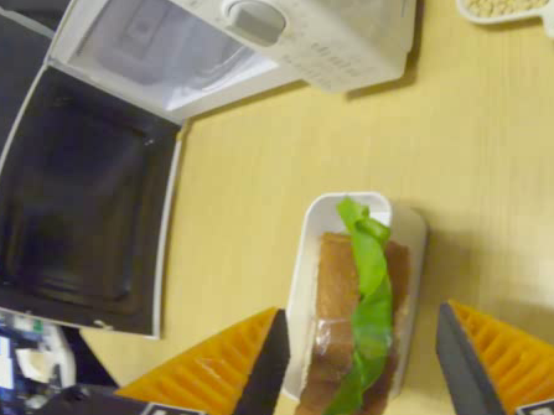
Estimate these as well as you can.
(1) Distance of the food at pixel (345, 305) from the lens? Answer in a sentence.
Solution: I'd estimate 122 millimeters.
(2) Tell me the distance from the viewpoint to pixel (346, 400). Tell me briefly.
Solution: Roughly 120 millimeters from the viewpoint.
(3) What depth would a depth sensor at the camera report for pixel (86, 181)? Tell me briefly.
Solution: About 502 millimeters from the camera.
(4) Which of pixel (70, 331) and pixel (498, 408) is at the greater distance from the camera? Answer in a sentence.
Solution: Pixel (70, 331) is more distant.
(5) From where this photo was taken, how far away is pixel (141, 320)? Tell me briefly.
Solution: Around 490 millimeters.
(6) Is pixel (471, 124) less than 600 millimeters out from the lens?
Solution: Yes.
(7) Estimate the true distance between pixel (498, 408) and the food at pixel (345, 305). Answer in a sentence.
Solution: My estimate is 61 millimeters.
